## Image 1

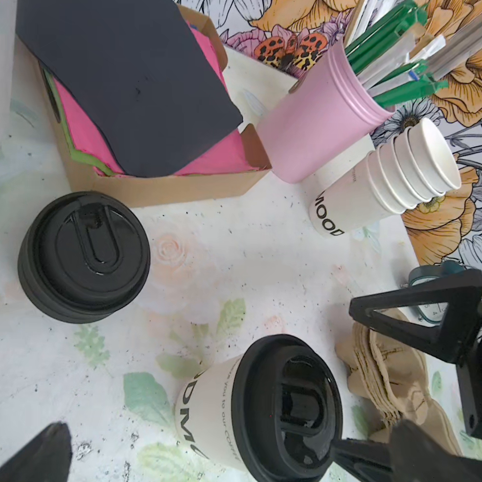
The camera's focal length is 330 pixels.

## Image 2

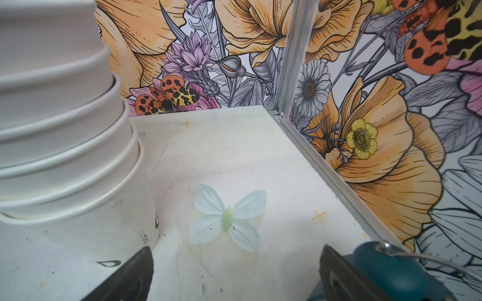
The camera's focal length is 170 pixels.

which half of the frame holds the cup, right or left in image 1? right
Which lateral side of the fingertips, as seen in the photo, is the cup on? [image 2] left
